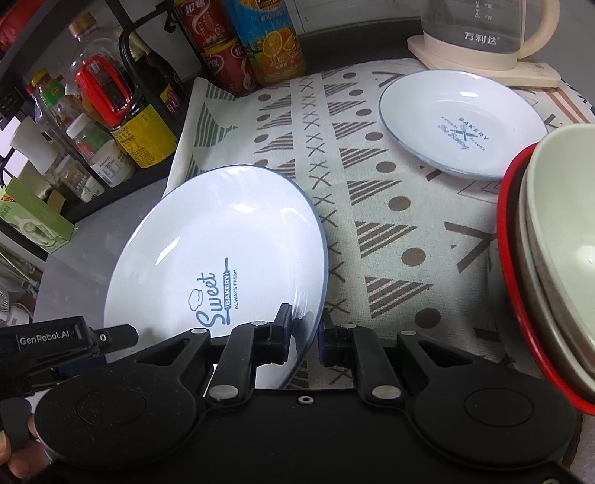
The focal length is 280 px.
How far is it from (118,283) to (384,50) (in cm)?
45.7

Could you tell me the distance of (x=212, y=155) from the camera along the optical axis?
320 mm

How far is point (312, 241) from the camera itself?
0.513 feet

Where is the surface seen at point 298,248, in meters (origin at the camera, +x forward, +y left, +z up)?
(0.171, 0.005, -0.002)

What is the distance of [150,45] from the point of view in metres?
0.301

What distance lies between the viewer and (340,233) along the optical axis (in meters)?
0.215

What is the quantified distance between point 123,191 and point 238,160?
7.98 inches

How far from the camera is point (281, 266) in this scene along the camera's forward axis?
17.8 centimetres

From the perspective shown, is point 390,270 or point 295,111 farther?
point 295,111

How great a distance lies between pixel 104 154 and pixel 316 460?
0.430 metres

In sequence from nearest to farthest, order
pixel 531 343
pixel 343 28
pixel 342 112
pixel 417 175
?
pixel 531 343, pixel 417 175, pixel 342 112, pixel 343 28

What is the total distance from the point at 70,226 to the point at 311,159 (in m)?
0.448

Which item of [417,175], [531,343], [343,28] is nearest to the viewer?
[531,343]

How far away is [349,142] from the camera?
26.3cm

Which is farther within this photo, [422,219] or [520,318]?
[422,219]

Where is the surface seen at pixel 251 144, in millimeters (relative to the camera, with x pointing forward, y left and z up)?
(306, 64, 119)

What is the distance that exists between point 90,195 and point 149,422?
1.496 ft

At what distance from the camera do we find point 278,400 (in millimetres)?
55

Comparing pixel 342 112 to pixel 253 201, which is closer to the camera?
pixel 253 201

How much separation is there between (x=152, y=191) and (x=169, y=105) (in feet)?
0.389

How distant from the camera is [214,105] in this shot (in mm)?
329

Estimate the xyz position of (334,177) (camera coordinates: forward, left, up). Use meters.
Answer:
(0.243, -0.026, 0.061)

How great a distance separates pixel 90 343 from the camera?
12.0cm
